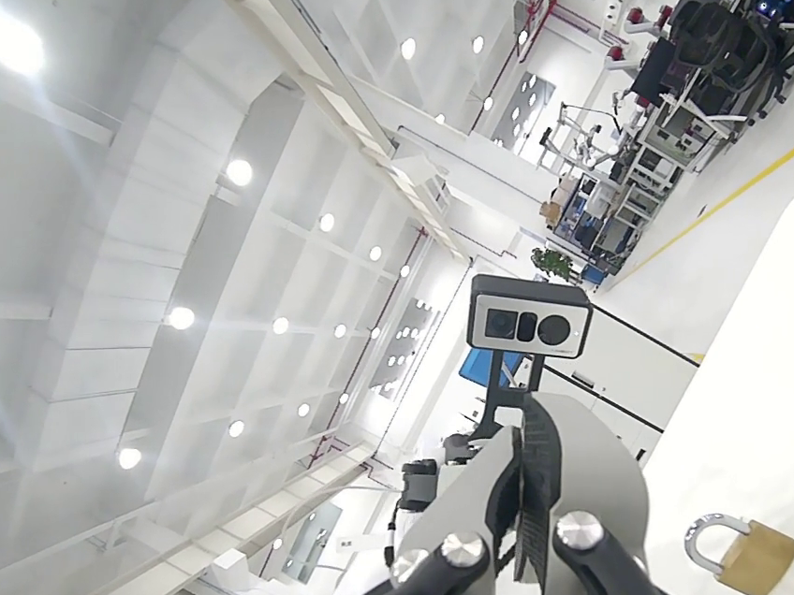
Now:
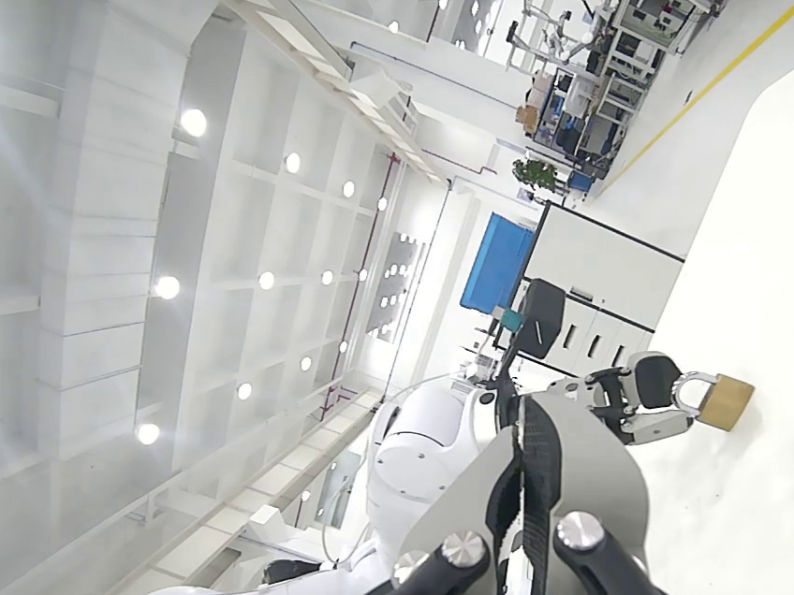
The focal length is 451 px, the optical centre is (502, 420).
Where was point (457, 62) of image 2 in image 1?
[493, 156]
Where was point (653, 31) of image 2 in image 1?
[674, 150]
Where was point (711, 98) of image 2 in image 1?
[726, 215]
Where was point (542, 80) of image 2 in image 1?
[568, 182]
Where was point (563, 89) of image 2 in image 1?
[586, 192]
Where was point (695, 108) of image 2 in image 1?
[707, 221]
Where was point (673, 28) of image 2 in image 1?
[693, 149]
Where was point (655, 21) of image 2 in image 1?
[677, 142]
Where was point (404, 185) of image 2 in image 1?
[428, 257]
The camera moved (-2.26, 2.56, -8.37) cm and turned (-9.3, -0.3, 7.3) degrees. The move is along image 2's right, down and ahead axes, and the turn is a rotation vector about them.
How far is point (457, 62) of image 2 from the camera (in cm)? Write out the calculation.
Match in image 1: (493, 156)
Lens distortion: too large to triangulate
Estimated depth ≈ 452.3 cm
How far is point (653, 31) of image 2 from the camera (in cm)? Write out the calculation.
Match in image 1: (674, 150)
Lens distortion: too large to triangulate
Estimated depth ≈ 426.9 cm
